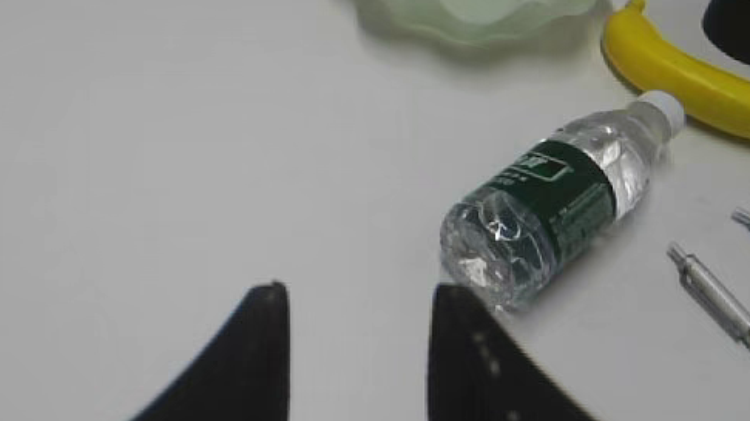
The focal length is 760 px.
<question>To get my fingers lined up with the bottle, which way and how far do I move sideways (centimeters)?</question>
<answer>10.3 to the right</answer>
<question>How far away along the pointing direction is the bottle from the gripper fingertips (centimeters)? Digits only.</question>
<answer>24.1</answer>
